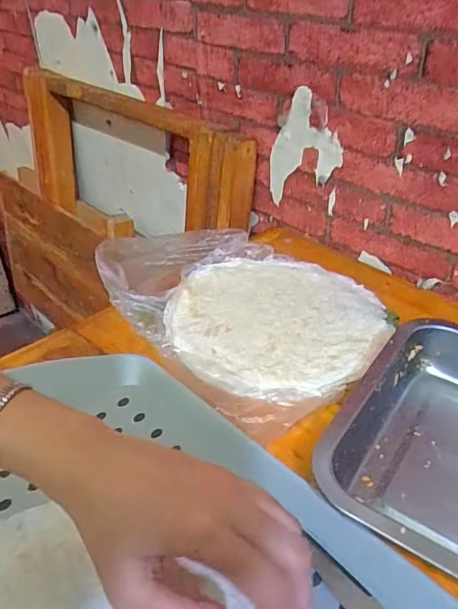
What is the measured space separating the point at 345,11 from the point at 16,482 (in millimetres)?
472

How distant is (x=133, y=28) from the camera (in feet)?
2.254

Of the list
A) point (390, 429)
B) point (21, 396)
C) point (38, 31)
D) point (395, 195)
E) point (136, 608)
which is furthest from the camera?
point (38, 31)

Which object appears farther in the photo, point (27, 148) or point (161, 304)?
point (27, 148)

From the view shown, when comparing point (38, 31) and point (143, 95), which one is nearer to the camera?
point (143, 95)

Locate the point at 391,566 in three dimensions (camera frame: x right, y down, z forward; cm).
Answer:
(9.1, 14.7, 27.5)

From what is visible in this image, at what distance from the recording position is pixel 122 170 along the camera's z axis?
0.879 meters

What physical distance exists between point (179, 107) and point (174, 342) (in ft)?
1.264

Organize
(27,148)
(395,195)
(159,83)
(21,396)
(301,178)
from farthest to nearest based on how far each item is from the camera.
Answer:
(27,148) > (159,83) > (301,178) > (395,195) > (21,396)

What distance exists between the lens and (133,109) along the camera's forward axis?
2.443 feet

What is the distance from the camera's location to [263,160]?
613mm

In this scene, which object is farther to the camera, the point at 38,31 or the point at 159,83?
the point at 38,31

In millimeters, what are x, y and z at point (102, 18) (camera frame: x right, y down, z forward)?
(-181, -411, 738)

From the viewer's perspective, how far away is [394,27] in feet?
1.427

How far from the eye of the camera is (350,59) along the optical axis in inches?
18.72

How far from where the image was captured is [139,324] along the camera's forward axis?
0.455m

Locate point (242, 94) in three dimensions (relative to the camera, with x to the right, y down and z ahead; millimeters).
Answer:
(16, -246, 593)

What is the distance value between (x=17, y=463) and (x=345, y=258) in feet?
1.396

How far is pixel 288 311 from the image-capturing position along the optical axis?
48.2 cm

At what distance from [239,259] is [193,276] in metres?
0.059

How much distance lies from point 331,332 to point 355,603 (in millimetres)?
233

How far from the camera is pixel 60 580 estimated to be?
10.99 inches

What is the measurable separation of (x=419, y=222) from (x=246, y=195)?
227mm
